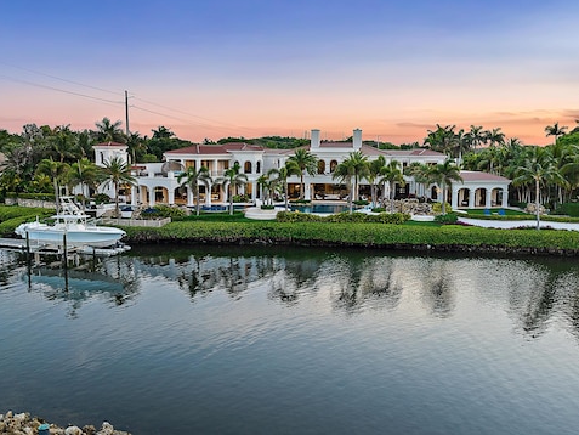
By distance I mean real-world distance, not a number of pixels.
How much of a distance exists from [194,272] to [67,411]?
743 inches

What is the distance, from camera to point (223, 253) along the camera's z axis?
140 ft

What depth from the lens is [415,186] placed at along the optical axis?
6921 cm

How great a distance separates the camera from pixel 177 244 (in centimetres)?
4567

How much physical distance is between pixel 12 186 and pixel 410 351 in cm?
5404

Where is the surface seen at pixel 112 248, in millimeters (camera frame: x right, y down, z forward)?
(-13080, 2284, 41398)

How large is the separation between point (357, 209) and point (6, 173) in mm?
40247

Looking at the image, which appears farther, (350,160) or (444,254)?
(350,160)

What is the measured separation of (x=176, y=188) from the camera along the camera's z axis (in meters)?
62.8

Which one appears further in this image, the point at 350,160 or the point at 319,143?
the point at 319,143

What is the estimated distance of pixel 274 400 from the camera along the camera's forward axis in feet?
60.9

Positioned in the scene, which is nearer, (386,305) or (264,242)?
(386,305)

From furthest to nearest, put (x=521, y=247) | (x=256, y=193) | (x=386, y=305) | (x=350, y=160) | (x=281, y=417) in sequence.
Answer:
(x=256, y=193), (x=350, y=160), (x=521, y=247), (x=386, y=305), (x=281, y=417)

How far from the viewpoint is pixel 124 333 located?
80.5 feet

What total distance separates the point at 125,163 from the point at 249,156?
45.7 ft

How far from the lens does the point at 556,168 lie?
5333 cm

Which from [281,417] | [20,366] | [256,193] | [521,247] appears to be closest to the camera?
[281,417]

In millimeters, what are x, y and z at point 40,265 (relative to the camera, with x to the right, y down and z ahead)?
(-16801, 3237, 37846)

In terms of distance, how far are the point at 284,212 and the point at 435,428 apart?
33.6 meters

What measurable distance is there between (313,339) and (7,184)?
51.2m

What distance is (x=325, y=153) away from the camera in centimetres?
6634

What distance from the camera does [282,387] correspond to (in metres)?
19.5

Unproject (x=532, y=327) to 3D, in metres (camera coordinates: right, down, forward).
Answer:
(11.00, 4.98, 25.53)
